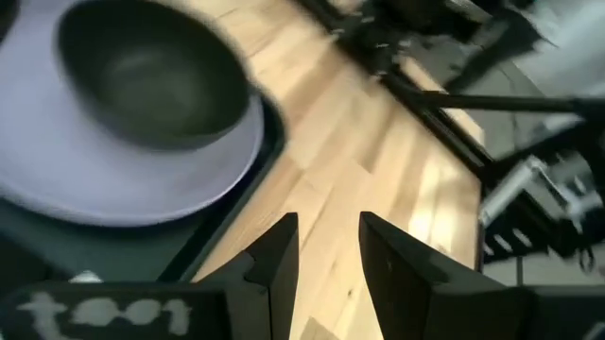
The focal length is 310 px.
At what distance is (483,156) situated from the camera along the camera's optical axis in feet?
2.097

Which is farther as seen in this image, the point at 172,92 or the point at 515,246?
the point at 515,246

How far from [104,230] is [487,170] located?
2.121ft

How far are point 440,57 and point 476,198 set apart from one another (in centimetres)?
285.8

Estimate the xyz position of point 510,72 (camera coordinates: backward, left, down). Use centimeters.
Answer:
(-335.3, -228.2, -111.7)

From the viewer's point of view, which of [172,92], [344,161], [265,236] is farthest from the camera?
[344,161]

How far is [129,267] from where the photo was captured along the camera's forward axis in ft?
0.804

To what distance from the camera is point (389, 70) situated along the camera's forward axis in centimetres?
57.8

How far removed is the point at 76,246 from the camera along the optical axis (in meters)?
0.234

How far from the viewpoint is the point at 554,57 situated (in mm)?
3164

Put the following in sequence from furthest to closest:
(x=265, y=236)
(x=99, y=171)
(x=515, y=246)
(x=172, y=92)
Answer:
(x=515, y=246) > (x=172, y=92) > (x=99, y=171) > (x=265, y=236)

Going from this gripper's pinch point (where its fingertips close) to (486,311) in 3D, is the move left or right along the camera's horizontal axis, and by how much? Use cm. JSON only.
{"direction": "right", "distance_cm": 1.7}

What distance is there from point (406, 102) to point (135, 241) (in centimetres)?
51.9

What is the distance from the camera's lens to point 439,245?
467mm

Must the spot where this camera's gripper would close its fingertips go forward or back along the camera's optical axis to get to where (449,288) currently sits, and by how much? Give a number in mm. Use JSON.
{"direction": "back", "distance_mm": 52}

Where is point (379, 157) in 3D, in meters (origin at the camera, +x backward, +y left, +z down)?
(-0.486, -0.119, -0.025)

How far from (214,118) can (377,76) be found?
1.218 ft

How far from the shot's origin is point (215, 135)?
0.812 ft

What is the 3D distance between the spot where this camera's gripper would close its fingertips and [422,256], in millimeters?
42

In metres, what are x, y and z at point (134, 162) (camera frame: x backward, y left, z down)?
(-0.280, 0.156, -0.009)

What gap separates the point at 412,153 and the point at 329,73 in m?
0.201

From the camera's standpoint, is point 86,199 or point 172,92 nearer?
point 86,199

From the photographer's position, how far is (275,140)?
0.367 metres

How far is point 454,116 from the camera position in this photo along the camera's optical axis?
2.177 ft

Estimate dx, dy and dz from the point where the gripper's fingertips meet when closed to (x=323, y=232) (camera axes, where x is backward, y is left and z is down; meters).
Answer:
(-0.255, -0.013, 0.052)

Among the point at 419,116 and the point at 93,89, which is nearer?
the point at 93,89

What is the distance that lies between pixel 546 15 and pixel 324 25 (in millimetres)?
1777
